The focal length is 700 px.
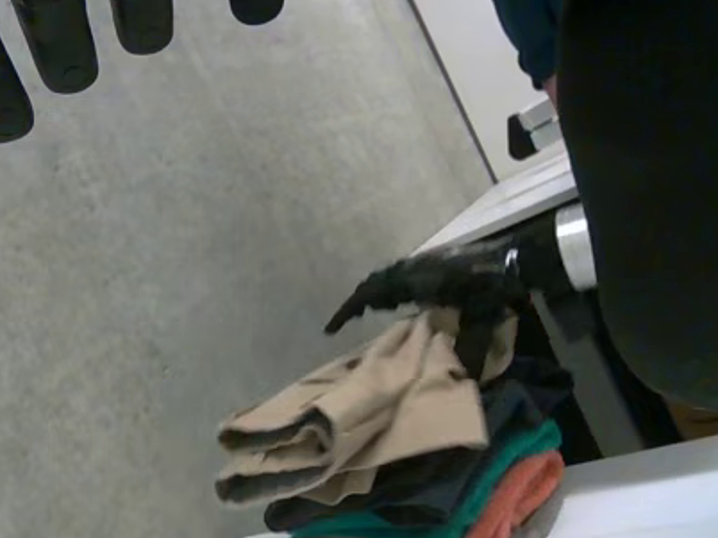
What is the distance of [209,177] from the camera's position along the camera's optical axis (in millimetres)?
1200

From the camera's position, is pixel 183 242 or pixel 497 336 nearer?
pixel 497 336

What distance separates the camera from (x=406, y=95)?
7.358ft

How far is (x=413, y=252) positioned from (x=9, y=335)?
3.991 ft

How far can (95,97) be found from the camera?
1.029m

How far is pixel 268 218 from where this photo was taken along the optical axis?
131.6cm

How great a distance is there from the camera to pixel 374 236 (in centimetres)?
168.3

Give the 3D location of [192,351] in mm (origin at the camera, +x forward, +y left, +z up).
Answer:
(1008, 246, -121)

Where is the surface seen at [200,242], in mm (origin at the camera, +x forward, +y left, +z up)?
(1117, 256, 43)

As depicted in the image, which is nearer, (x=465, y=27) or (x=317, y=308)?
(x=317, y=308)

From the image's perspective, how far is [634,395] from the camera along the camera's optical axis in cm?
173.0

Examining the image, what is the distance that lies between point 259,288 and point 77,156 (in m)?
0.390

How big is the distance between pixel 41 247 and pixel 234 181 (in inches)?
18.52

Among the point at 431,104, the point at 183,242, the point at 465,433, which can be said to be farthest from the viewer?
the point at 431,104

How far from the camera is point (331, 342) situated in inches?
53.13

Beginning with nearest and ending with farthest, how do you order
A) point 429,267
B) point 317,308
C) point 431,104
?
point 429,267 < point 317,308 < point 431,104

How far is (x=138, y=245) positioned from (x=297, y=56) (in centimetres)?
85.1

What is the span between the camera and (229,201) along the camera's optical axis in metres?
1.228

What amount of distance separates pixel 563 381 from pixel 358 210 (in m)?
1.034

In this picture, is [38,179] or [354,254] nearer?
[38,179]

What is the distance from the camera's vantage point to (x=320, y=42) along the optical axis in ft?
5.994

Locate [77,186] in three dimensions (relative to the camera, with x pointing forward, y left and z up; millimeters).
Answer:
(930, 386, 113)

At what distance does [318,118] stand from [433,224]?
0.543m
